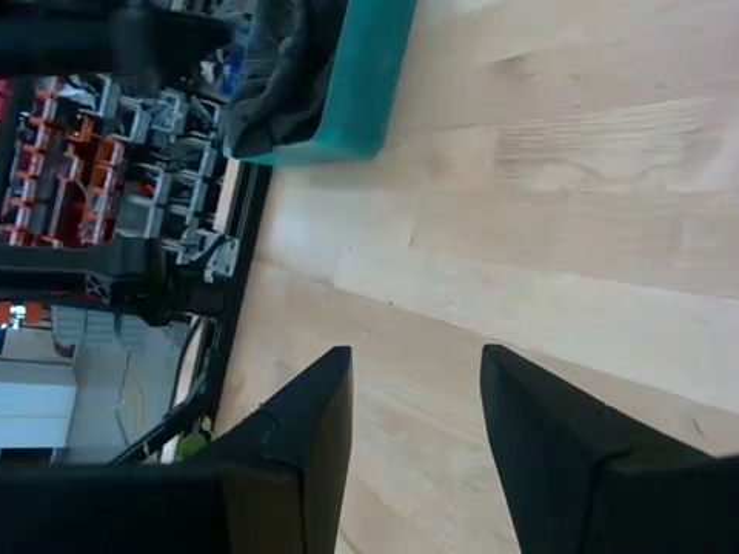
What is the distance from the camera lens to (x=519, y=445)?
82 mm

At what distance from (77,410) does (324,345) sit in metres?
5.404

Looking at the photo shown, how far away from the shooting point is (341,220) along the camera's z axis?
0.487 metres

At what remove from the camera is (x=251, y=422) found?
0.070 metres

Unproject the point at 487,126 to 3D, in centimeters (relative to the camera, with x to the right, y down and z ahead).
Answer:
(8.2, -10.5, 35.1)

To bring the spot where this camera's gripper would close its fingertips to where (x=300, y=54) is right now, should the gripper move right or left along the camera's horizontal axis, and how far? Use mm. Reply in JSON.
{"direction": "left", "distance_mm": 69}

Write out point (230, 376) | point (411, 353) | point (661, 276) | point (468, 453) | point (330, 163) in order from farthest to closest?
point (230, 376) → point (330, 163) → point (411, 353) → point (468, 453) → point (661, 276)

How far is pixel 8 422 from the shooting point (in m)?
4.535

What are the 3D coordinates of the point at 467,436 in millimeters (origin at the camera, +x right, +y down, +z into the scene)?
(62, 101, 316)

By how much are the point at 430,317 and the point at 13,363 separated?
18.369 feet

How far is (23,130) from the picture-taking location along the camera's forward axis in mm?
1827

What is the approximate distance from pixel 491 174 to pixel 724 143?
5.37 inches

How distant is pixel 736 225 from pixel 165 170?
2187 millimetres

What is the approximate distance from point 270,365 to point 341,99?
0.297m

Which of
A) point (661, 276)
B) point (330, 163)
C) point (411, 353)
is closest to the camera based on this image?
point (661, 276)

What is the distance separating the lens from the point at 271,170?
2.133 feet

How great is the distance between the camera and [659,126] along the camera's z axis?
253mm

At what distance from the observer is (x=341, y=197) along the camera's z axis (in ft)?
1.624

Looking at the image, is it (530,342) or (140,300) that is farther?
(140,300)

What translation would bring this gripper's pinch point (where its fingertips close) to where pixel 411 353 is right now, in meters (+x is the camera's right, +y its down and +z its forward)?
(0.023, 0.037, 0.262)

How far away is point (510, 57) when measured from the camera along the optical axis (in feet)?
1.127

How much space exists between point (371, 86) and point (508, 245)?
0.676 ft

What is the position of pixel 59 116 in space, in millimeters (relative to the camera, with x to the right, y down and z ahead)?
(-1188, -616, 1871)

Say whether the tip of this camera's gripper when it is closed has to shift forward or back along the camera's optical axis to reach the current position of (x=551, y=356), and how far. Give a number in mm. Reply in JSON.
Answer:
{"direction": "forward", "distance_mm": 169}

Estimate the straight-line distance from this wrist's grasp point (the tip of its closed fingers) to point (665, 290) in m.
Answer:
0.184

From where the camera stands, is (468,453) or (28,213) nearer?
(468,453)

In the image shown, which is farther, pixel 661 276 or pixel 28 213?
pixel 28 213
